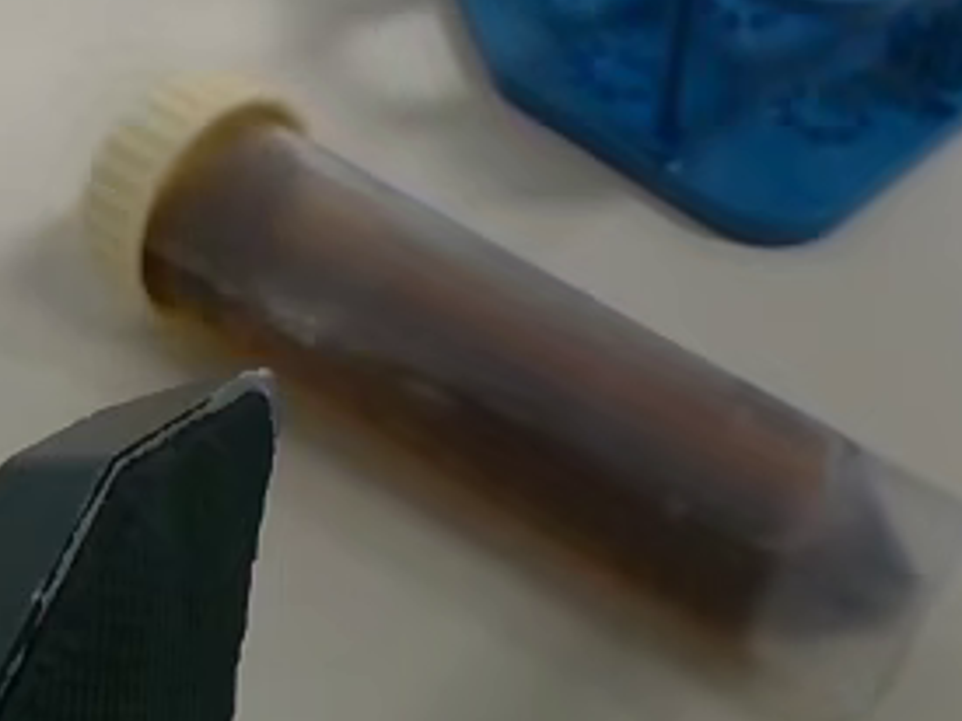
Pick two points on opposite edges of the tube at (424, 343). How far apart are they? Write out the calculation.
Physical span ≈ 12.3 cm
Endpoints: (100, 154), (910, 626)
Span in pixels = √((910 − 100)² + (626 − 154)²) = 937 px
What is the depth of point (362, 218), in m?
0.182
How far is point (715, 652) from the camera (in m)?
0.166
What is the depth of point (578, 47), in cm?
25.0
